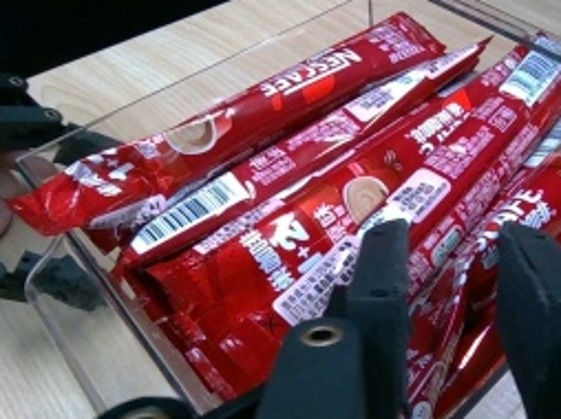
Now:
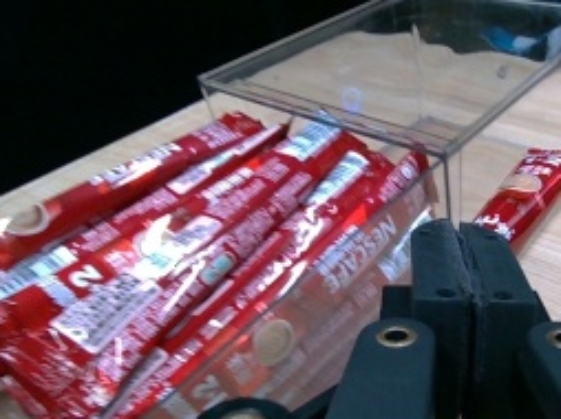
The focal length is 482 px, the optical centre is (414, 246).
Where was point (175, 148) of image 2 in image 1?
[353, 57]
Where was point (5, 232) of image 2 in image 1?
[165, 145]
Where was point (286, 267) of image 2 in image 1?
hidden
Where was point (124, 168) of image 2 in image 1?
[299, 77]
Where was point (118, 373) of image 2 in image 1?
hidden
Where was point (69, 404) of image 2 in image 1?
hidden
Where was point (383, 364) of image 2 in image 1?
on the gripper
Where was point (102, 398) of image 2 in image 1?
hidden
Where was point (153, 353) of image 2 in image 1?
hidden
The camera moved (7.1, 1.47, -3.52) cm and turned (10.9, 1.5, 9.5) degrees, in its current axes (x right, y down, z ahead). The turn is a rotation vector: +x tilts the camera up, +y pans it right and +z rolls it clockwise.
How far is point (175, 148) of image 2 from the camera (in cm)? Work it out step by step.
In image 1: (353, 57)
Lens distortion: small
Without the rotation = (353, 57) rotated by (-10.9, -1.5, -9.5) degrees = (322, 168)
Disparity in x = 322 - 175 = 147 px
Pixels from centre = 322 - 414 = -92 px
Depth = (focal length × move right - pixels from centre × move ahead) / disparity = (482 × 7.1 - (-92) × (-3.52)) / 147 = (3422.2 - 323.84) / 147 = 3098.36 / 147 = 21.1 cm
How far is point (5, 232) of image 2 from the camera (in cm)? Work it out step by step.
In image 1: (165, 145)
Lens distortion: small
Without the rotation = (165, 145) rotated by (-10.9, -1.5, -9.5) degrees = (147, 280)
Disparity in x = 147 - 5 = 142 px
Pixels from centre = 147 - 414 = -267 px
Depth = (focal length × move right - pixels from centre × move ahead) / disparity = (482 × 7.1 - (-267) × (-3.52)) / 142 = (3422.2 - 939.84) / 142 = 2482.36 / 142 = 17.5 cm
